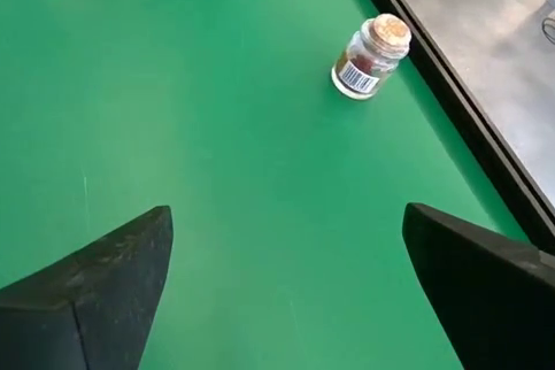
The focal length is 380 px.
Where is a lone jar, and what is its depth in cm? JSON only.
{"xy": [370, 59], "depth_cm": 27.1}
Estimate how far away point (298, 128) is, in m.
0.278
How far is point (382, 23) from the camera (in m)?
0.266
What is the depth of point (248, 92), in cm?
28.2
